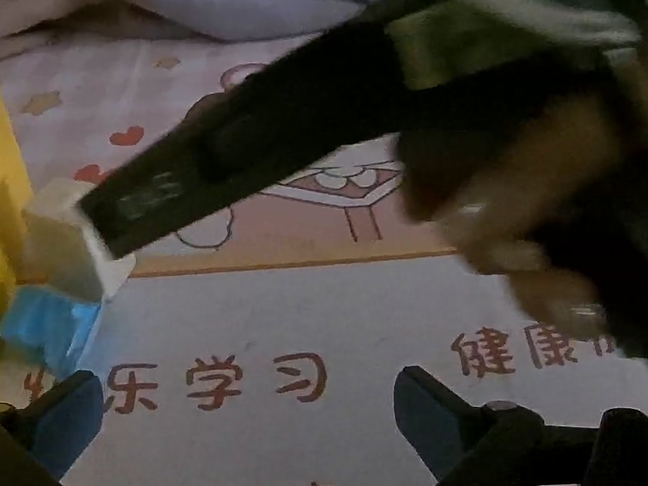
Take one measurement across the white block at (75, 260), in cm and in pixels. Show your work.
Real size ≈ 6.1 cm
Edges: (37, 192), (98, 302)
Size in pixels = √((98 - 37)² + (302 - 192)²) = 126 px
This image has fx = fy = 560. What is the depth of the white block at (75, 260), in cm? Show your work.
Distance from the camera = focal length · real size / size in pixels = 560 · 6.1 / 126 = 27.1 cm
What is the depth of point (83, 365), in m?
0.25
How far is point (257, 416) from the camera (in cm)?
22.9
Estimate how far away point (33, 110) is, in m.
0.41
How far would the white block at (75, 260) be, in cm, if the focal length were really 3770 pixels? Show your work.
Distance from the camera = focal length · real size / size in pixels = 3770 · 6.1 / 126 = 182.5 cm
